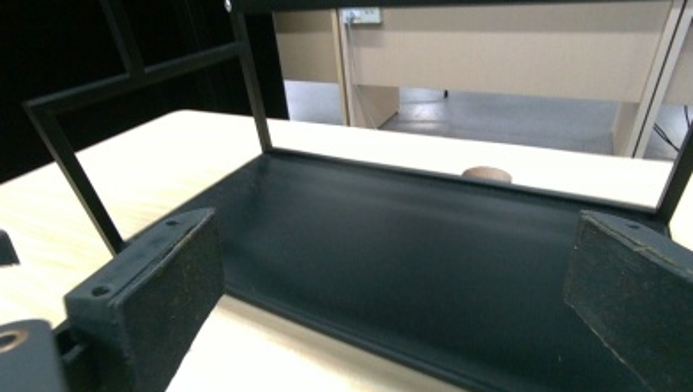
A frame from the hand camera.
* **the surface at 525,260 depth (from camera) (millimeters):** 306
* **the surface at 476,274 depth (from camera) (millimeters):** 301
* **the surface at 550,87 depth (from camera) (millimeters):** 1267
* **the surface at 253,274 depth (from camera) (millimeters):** 320
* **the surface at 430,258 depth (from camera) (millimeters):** 321
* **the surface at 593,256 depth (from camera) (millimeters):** 86
